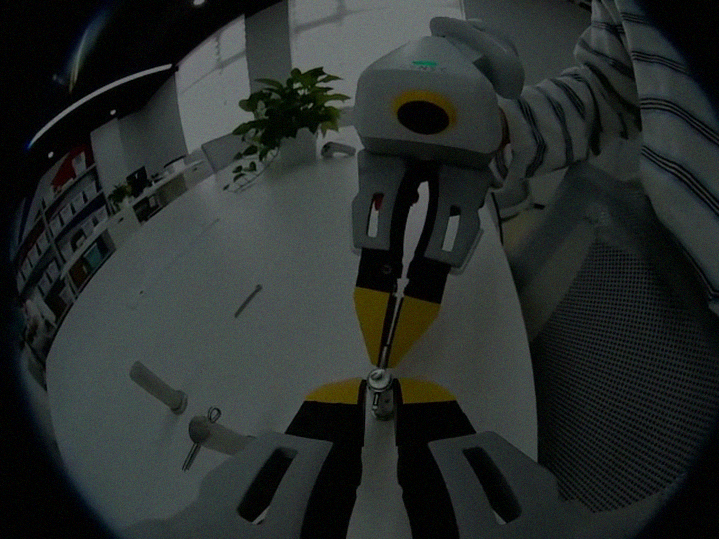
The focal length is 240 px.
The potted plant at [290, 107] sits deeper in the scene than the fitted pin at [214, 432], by 50.3 centimetres.
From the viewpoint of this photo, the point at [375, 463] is 12.6 centimetres away.
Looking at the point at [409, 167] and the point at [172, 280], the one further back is the point at [172, 280].
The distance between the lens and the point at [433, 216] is 13.2 centimetres.
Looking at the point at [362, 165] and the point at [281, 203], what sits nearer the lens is the point at [362, 165].
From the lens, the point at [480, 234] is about 12.6 centimetres away.
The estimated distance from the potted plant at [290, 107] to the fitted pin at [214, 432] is 82.8 centimetres.
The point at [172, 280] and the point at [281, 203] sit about 27.7 centimetres from each other.
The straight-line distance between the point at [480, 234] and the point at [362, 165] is 8.2 centimetres.
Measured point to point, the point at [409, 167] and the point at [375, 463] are 19.6 centimetres apart.
